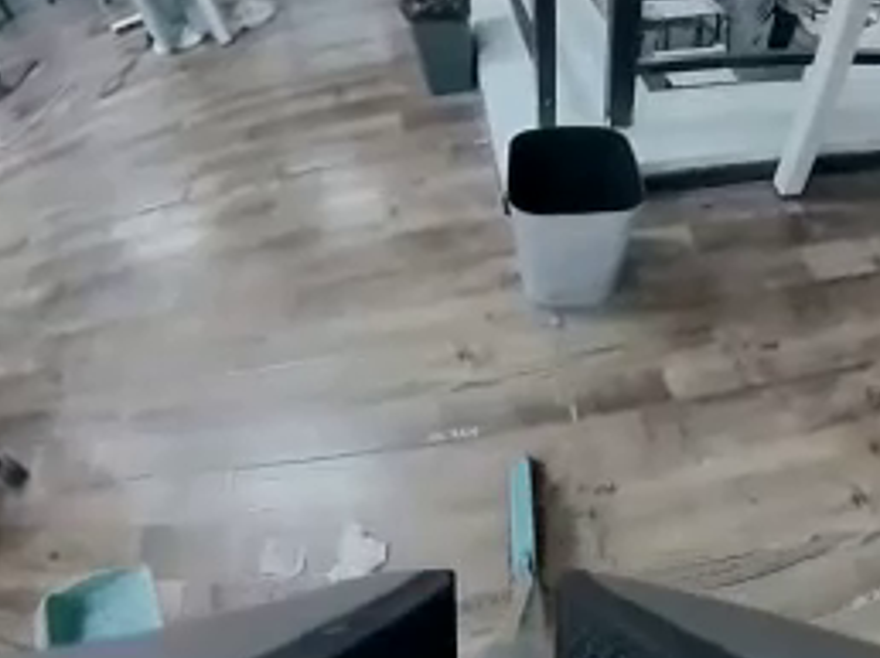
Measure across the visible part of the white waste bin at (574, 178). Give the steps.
True size ≈ 18.3 cm
Edge pixels: (513, 218), (632, 218)
Apparent size = 632 - 513 = 119 px
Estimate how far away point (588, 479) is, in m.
0.81
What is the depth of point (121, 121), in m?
1.63
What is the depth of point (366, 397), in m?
0.92
